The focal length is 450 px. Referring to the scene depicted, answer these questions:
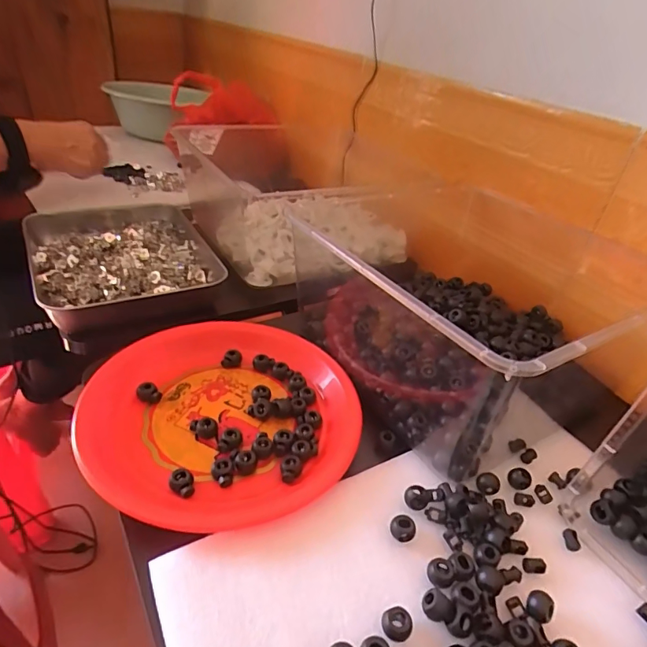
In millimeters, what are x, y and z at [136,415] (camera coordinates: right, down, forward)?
(-162, 80, 393)

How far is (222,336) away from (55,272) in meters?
0.215

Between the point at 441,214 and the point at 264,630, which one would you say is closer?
the point at 264,630

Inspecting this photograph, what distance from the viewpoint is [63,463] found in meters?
1.135

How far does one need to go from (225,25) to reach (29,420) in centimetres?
91.3

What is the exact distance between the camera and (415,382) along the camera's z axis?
41.3 cm

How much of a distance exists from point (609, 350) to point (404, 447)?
28.1cm

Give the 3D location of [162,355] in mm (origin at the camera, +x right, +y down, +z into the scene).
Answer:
(-155, 31, 437)

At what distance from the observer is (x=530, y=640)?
267 mm

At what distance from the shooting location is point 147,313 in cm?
49.3

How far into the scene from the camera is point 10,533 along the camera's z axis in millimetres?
876

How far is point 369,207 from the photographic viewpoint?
2.341 ft

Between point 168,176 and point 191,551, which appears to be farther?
point 168,176

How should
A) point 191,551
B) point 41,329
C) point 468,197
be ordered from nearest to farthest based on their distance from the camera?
1. point 191,551
2. point 468,197
3. point 41,329

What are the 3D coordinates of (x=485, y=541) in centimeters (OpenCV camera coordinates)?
(11.3, 15.3, 31.6)

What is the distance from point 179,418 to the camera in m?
0.393

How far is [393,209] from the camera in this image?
69.5 cm

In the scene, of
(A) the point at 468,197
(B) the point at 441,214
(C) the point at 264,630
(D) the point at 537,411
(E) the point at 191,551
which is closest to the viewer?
(C) the point at 264,630

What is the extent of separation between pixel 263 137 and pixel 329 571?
69.1cm

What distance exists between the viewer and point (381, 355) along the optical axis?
438mm

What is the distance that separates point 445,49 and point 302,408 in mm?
757

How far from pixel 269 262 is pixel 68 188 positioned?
1.510 feet

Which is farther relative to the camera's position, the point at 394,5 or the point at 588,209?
the point at 394,5
